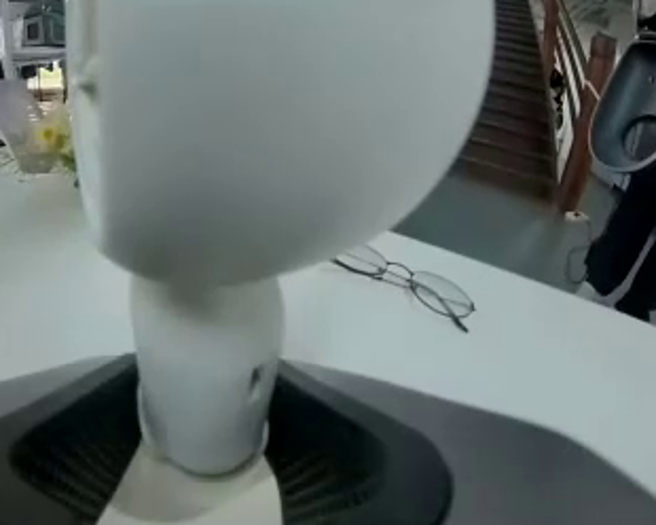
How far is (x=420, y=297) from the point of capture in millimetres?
260

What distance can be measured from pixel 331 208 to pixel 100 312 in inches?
7.71

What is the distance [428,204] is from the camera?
2.078 meters

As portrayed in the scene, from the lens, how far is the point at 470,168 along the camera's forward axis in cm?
273.7

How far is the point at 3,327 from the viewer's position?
0.446 ft

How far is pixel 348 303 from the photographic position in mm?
247

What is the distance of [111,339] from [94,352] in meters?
0.013

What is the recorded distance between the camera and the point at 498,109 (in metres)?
3.004

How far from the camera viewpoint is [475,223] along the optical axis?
6.347 ft

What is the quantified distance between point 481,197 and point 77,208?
2.514 m

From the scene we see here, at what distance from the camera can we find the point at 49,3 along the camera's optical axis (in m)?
0.741

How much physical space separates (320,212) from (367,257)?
250mm

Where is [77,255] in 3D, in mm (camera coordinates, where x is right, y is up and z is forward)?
(-208, -1, 215)

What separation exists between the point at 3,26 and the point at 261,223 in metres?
1.622

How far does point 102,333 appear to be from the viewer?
16.5cm

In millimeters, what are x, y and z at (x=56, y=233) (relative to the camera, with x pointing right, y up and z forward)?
(-252, 18, 228)

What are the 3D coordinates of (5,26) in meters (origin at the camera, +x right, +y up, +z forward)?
(-1.217, 0.937, 0.603)
